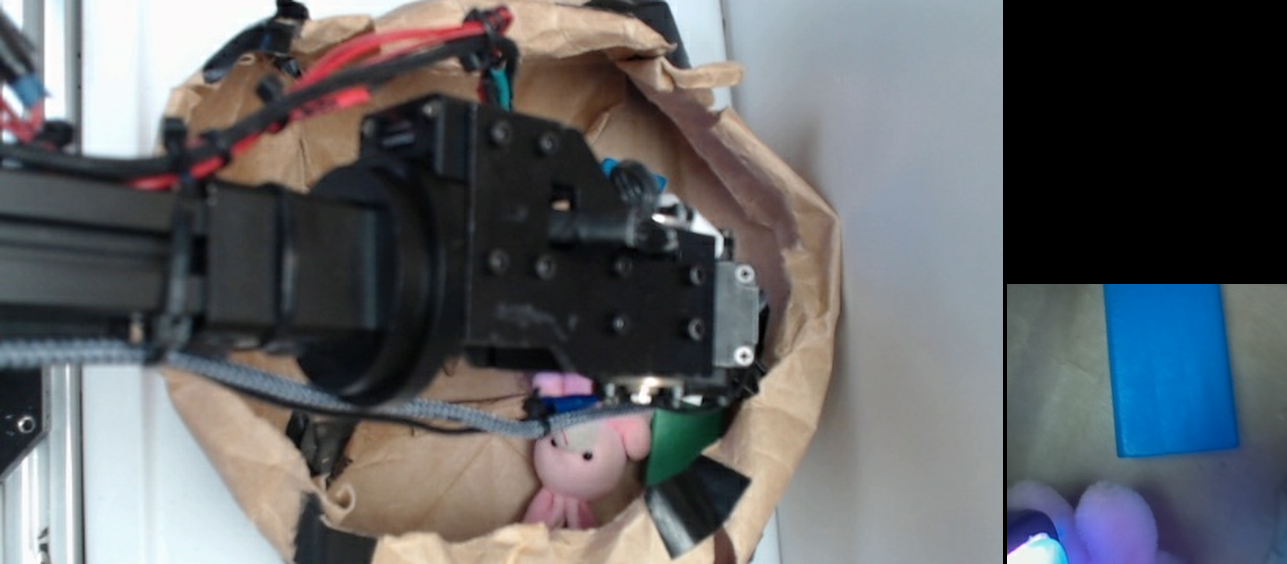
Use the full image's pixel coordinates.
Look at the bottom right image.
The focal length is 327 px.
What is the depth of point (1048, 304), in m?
0.089
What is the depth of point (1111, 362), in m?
0.079
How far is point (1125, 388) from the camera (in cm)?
7.8
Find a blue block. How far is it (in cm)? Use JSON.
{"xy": [1167, 332], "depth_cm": 7.9}
